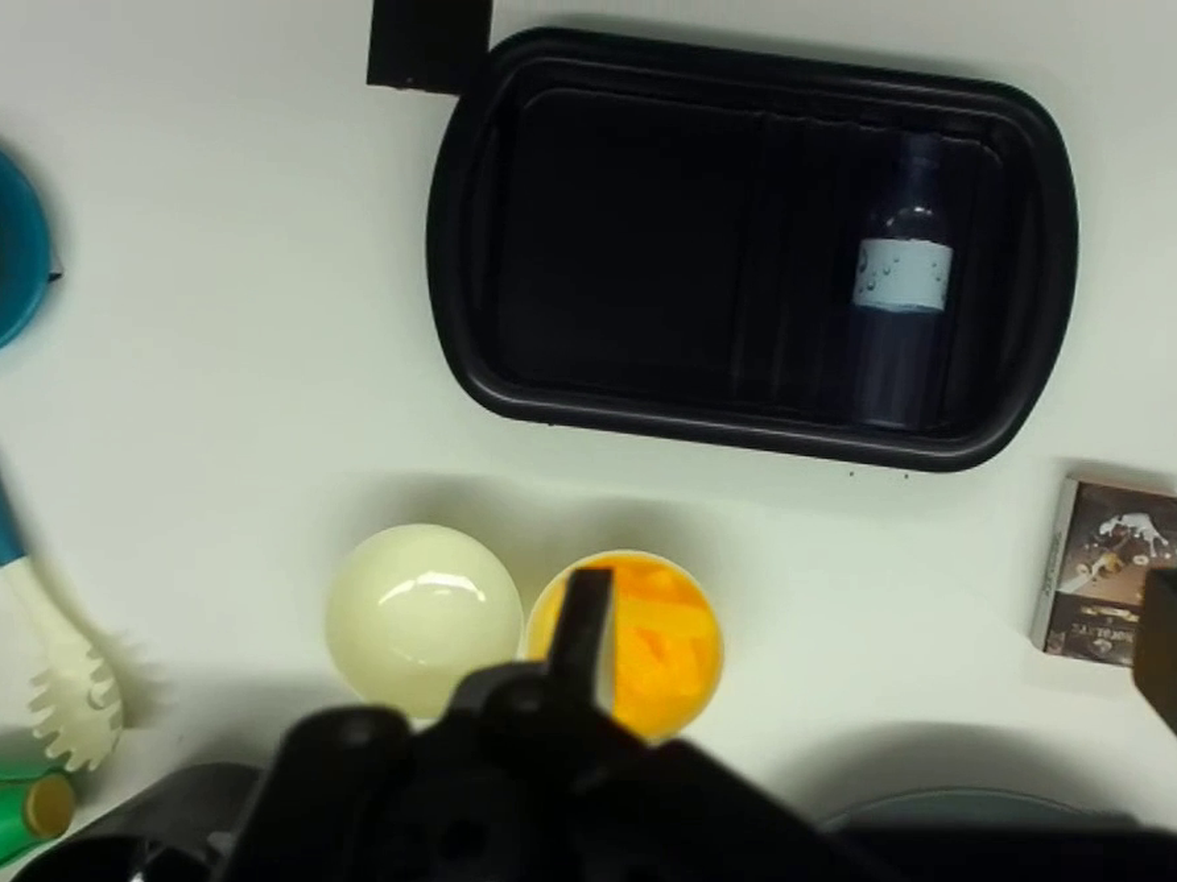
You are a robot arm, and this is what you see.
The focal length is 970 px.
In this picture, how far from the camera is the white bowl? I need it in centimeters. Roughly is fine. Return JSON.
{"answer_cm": 42}
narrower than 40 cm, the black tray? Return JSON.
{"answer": true}
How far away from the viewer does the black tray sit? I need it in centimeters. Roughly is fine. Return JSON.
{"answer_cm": 41}
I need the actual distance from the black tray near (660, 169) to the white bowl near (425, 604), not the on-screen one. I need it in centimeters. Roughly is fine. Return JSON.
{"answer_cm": 21}
